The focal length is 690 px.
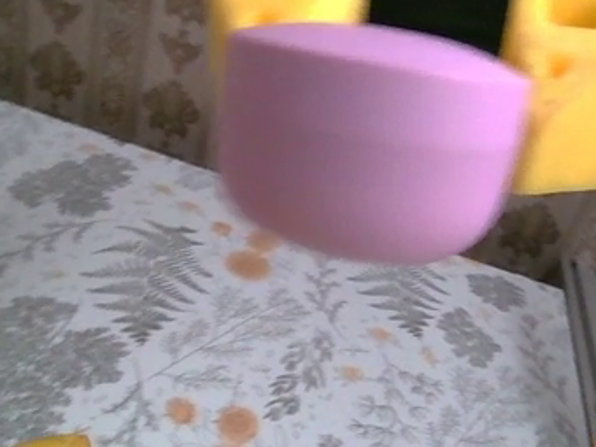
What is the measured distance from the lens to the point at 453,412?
1.695 ft

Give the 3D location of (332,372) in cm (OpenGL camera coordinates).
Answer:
(2.7, -11.4, -52.4)

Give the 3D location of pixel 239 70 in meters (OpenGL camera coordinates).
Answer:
(-0.007, 0.018, -0.080)

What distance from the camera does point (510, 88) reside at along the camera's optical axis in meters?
0.08

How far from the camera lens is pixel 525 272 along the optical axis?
2.526 feet

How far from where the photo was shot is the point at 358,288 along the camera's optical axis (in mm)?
619

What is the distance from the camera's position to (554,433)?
20.54 inches

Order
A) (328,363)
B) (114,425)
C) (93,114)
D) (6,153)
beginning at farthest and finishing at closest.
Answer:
(93,114)
(6,153)
(328,363)
(114,425)

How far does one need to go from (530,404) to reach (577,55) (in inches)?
19.43

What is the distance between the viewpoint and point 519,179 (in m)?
0.11

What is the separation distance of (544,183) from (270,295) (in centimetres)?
48.0

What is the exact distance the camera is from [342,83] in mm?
72

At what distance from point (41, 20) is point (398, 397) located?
1.860 feet

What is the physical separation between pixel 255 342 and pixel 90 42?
42.3 centimetres

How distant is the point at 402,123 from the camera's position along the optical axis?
72mm

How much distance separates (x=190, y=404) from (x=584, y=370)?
350 mm

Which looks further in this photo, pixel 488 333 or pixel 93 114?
pixel 93 114

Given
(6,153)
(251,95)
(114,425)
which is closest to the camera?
(251,95)

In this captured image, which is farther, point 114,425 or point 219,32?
point 114,425

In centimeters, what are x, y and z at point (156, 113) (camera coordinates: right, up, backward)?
(-16.0, 12.6, -78.7)

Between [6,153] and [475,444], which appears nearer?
[475,444]

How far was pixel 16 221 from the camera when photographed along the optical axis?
1.915ft
